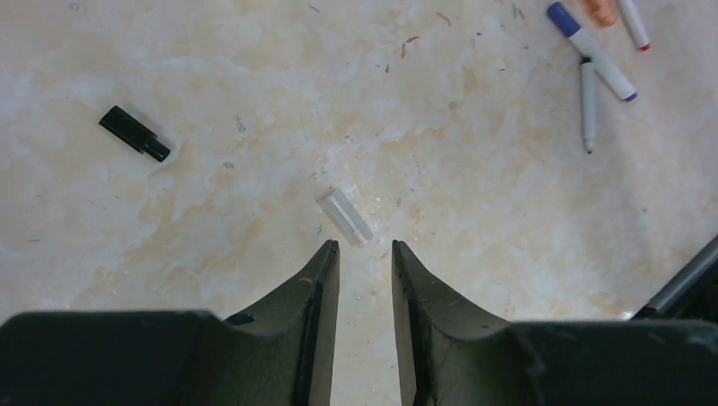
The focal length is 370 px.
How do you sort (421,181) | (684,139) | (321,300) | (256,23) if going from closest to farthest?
1. (321,300)
2. (256,23)
3. (421,181)
4. (684,139)

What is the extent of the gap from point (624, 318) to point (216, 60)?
0.417m

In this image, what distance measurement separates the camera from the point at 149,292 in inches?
7.88

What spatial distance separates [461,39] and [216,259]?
0.235 meters

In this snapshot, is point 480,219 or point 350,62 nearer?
point 350,62

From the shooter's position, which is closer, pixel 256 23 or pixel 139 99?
pixel 139 99

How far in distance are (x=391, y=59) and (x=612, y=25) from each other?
0.245 meters

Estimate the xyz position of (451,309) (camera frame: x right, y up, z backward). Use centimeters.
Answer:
(1.9, -2.3, -8.0)

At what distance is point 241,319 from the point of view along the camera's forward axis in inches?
2.96

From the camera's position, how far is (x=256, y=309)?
81mm

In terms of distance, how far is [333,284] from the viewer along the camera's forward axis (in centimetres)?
11.8

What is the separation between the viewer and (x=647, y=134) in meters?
0.365

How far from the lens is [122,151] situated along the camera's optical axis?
0.195m

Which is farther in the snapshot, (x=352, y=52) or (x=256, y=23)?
(x=352, y=52)

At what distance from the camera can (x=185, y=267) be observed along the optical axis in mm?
207

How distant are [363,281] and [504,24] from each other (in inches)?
9.17

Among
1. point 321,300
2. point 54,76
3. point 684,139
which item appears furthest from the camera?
point 684,139

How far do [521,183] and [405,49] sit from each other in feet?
0.474

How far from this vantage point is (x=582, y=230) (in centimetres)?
33.0

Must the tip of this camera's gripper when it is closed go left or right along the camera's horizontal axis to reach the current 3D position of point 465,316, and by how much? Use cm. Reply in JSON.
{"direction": "right", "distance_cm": 2.1}

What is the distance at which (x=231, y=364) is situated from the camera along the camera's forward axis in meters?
0.043

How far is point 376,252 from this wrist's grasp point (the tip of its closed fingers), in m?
0.104

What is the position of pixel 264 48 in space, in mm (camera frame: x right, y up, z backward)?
(-62, 95, -224)

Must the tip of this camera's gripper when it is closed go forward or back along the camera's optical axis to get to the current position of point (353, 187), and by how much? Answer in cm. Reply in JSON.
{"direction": "forward", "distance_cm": 9.7}

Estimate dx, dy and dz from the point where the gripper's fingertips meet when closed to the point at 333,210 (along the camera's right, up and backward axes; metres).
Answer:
(-0.021, 0.015, -0.091)

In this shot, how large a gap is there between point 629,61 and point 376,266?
12.90 inches

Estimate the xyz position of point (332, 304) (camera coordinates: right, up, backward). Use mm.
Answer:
(-11, -33, -118)
